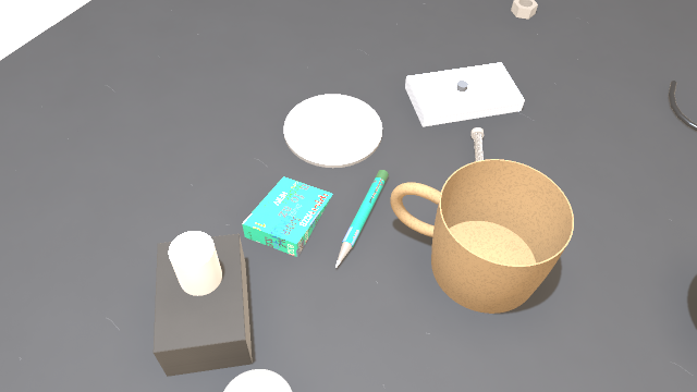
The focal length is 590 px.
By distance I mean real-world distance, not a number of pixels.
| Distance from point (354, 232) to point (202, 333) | 15.8 cm |
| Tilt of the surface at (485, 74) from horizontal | 0° |
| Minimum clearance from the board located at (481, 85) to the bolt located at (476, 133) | 2.1 cm |
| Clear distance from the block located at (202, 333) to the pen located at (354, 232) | 7.4 cm |
